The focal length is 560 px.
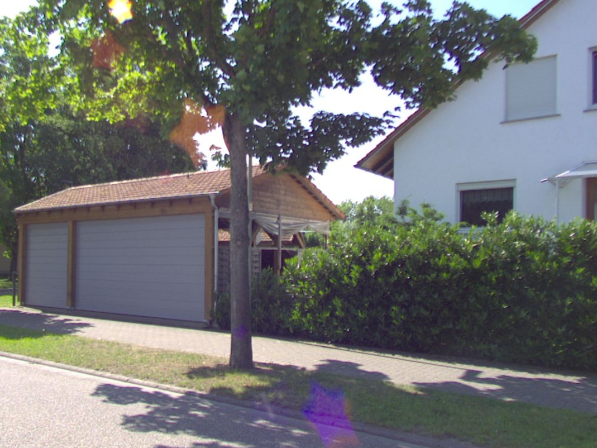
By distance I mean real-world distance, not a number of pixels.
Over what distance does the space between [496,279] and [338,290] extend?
2776 millimetres

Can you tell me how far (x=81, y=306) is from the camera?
1565 cm

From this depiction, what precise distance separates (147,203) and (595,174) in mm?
9769

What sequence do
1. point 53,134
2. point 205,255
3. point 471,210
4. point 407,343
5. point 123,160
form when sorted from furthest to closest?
point 123,160 > point 53,134 > point 471,210 > point 205,255 > point 407,343

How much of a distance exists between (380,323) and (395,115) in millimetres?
3986

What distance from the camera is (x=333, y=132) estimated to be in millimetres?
7923

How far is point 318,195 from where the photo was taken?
1686 cm

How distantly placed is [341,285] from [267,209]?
190 inches

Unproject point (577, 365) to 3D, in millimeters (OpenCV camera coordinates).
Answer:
(3936, 1984, 8807)

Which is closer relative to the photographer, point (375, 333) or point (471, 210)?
point (375, 333)

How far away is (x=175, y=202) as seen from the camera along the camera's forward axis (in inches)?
541

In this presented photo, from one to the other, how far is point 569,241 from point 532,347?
1642 millimetres

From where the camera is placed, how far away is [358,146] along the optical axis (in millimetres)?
8236

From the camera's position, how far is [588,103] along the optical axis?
44.2 ft

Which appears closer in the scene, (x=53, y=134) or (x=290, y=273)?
(x=290, y=273)

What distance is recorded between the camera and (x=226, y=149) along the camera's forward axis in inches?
315

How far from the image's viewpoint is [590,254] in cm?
901

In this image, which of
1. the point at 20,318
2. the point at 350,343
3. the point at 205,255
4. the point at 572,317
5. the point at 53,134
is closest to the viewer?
the point at 572,317

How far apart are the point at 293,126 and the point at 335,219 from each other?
10.7 m

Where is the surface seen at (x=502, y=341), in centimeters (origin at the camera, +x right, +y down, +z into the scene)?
(314, 180, 941)

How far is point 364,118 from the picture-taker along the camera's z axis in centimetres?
780

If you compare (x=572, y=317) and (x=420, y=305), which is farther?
(x=420, y=305)

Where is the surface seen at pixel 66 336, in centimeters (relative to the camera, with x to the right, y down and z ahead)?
(-497, 234, 1128)
